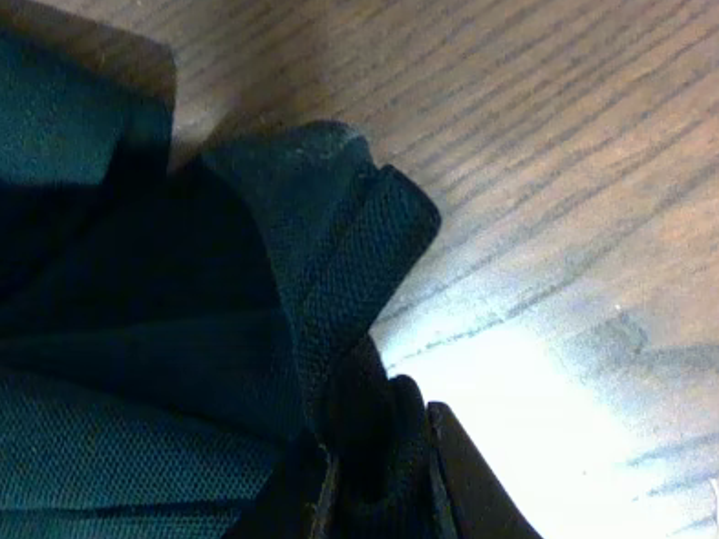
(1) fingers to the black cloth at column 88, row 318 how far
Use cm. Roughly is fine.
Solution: 9 cm
